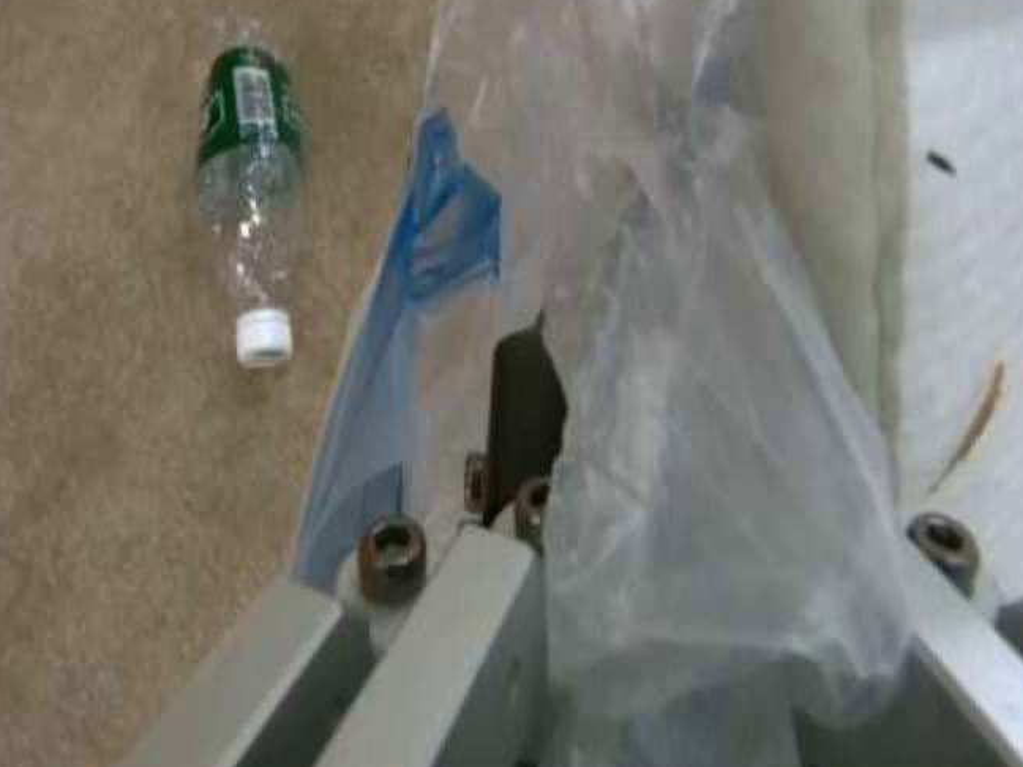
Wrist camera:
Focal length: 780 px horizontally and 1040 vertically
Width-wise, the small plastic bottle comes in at 5.2 centimetres.
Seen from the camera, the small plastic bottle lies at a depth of 43.5 centimetres.
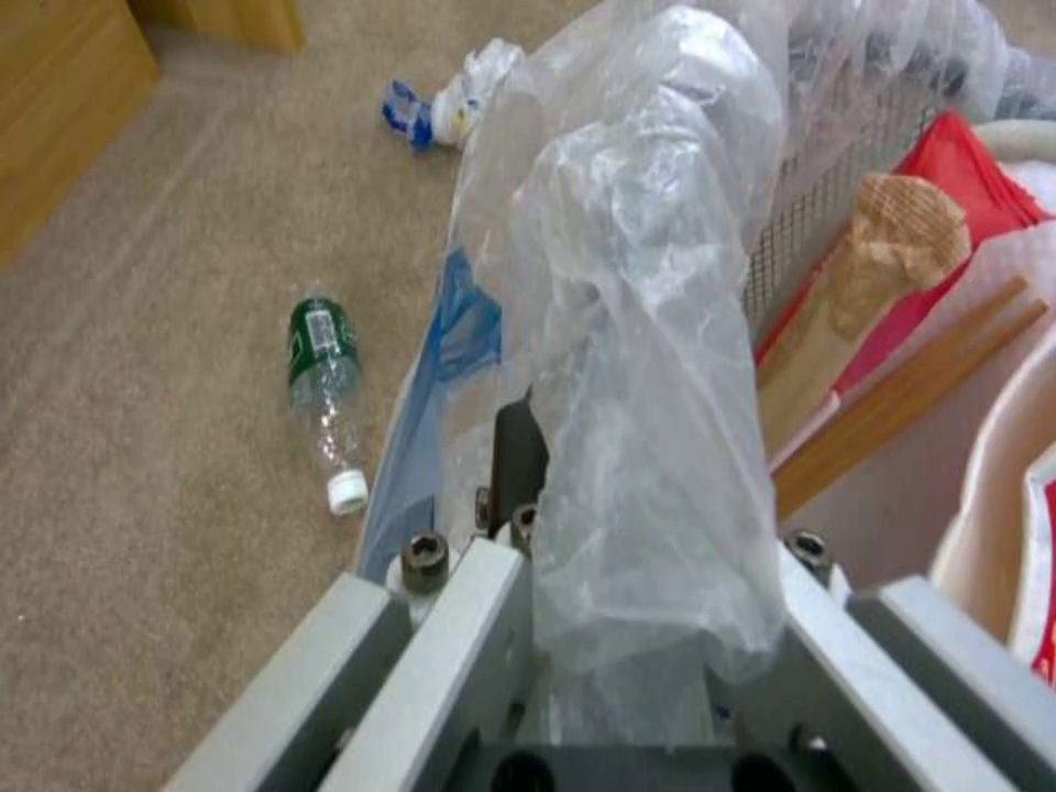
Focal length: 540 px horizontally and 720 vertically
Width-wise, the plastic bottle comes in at 5.5 centimetres.
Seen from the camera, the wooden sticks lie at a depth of 13.9 centimetres.
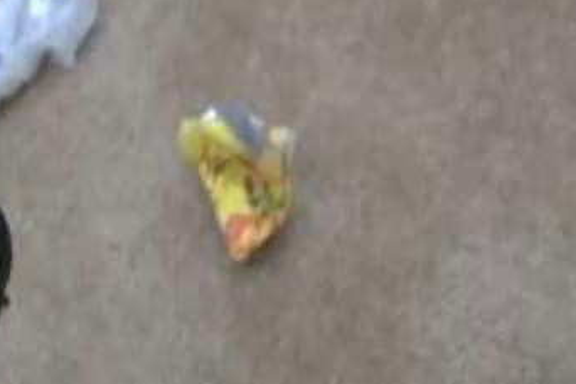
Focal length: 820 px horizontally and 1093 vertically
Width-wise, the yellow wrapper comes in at 6.0 centimetres.
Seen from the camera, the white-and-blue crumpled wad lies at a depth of 62.6 centimetres.
